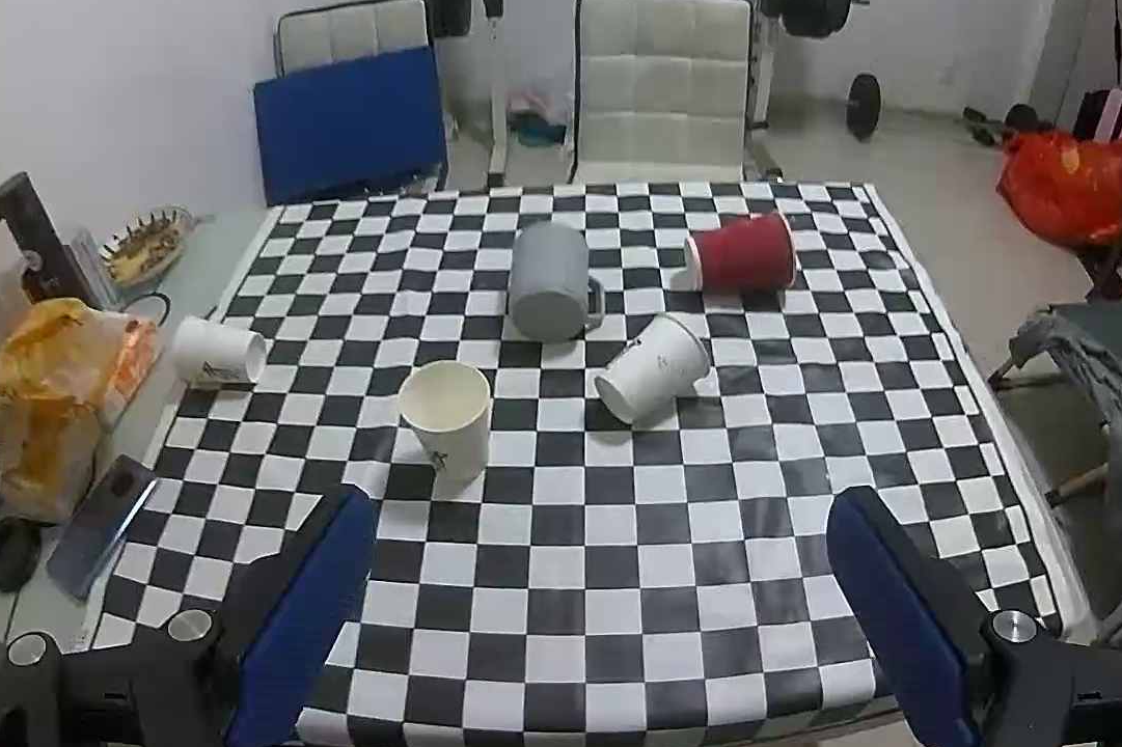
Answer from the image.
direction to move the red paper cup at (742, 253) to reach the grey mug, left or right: left
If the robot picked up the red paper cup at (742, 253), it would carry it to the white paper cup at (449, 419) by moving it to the left in the frame.
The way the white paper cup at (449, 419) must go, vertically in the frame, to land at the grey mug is up.
